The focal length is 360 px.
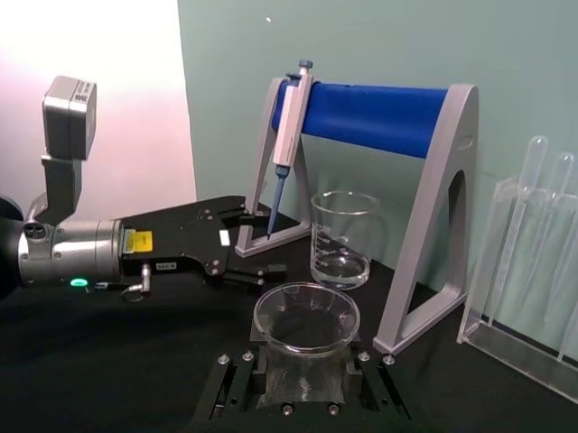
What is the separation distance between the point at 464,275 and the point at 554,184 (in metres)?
0.168

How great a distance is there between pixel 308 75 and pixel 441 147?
20.6 centimetres

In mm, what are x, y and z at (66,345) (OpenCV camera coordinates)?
(-242, 142, 386)

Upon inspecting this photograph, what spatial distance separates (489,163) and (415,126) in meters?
0.117

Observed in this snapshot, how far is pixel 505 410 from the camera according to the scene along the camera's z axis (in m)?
0.318

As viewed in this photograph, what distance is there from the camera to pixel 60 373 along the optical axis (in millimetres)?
351

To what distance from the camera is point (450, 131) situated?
12.80 inches

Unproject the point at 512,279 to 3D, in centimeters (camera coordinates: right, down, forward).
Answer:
(26.2, 7.3, 41.0)

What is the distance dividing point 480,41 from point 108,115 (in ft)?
2.810

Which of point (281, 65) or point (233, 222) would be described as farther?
point (281, 65)

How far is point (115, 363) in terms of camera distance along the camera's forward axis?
0.363m

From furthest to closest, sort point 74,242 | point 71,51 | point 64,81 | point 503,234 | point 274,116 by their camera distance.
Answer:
point 71,51
point 274,116
point 503,234
point 74,242
point 64,81

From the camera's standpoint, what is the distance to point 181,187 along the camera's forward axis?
1.089m

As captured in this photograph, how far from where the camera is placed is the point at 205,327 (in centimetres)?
41.8

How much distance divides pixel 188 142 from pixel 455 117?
2.835 feet

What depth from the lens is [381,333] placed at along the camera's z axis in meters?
0.384

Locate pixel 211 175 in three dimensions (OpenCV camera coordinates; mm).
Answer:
(-210, -116, 996)

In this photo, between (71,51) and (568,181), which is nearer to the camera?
(568,181)

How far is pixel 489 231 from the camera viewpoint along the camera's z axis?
34.8cm

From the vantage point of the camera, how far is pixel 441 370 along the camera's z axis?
0.361 m

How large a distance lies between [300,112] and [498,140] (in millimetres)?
236

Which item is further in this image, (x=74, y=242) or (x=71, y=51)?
(x=71, y=51)

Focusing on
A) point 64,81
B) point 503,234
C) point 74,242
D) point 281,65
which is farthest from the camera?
point 281,65
